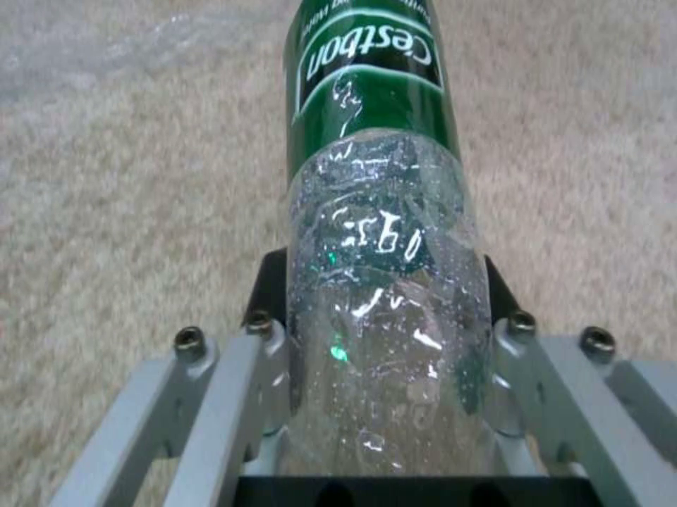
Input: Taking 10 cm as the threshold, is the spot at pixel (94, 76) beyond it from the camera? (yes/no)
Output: Yes
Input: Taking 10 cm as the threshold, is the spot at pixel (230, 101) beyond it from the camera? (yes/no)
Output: Yes
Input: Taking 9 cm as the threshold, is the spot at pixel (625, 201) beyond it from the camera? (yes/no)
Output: Yes
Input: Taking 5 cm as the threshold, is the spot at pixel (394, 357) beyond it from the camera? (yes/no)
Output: Yes
